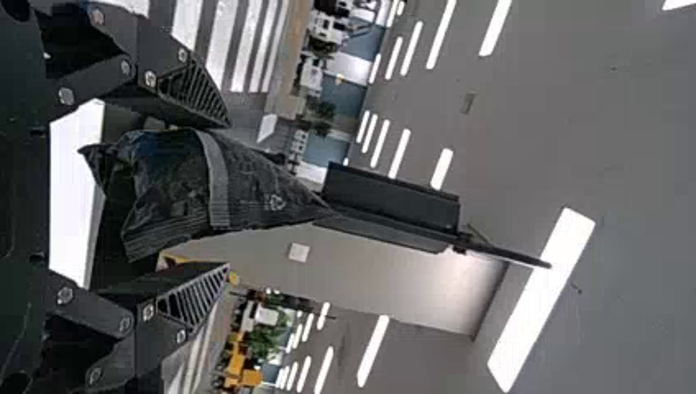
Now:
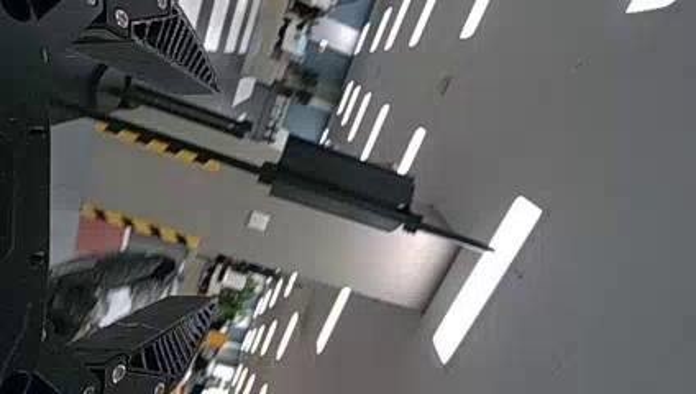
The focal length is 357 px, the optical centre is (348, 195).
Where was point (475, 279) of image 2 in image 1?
[528, 299]
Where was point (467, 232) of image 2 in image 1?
[516, 249]
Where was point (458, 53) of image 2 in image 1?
[478, 71]
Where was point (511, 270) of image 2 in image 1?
[569, 285]
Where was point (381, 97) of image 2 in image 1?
[401, 123]
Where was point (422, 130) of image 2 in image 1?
[448, 151]
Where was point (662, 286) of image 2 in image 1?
out of view
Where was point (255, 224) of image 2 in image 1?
[295, 255]
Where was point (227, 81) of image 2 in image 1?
[250, 120]
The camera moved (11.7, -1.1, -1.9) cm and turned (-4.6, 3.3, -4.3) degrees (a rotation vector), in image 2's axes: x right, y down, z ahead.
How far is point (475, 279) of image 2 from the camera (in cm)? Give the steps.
Same point in image 1: (528, 299)
Lens distortion: small
With the camera's turn undone = (528, 299) rotated by (4.6, -3.3, 4.3) degrees = (493, 278)
Shift in x = 493 - 475 = 18 px
Pixels from centre = 493 - 348 = 145 px
Depth = (focal length * move right - pixels from centre * move ahead) / shift = (357 * 11.7 - 145 * (-1.9)) / 18 = (4176.9 - (-275.5)) / 18 = 4452.4 / 18 = 247.4 cm
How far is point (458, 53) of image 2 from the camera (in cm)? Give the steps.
Same point in image 1: (478, 71)
Lens distortion: small
With the camera's turn undone = (478, 71) rotated by (4.6, -3.3, 4.3) degrees = (469, 50)
Shift in x = 469 - 458 = 11 px
Pixels from centre = 469 - 348 = 121 px
Depth = (focal length * move right - pixels from centre * move ahead) / shift = (357 * 11.7 - 121 * (-1.9)) / 11 = (4176.9 - (-229.9)) / 11 = 4406.8 / 11 = 400.6 cm
